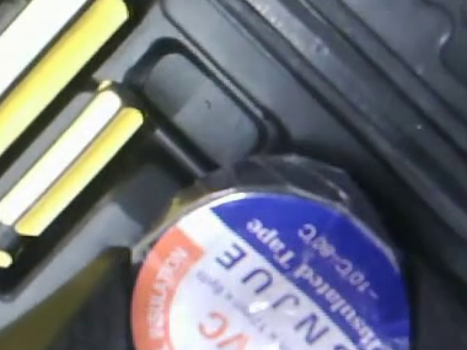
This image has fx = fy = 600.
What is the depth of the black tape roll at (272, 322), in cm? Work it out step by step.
Physical size ≈ 4.9 cm
Opposite edges: (131, 308), (410, 328)
Apparent size = sqrt((410 - 131)^2 + (328 - 308)^2) = 280 px
Distance from the camera = focal length * physical size / apparent size = 600 * 4.9 / 280 = 10.5 cm
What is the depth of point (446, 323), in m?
0.095
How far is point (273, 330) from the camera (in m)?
0.108
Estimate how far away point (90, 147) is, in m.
0.132
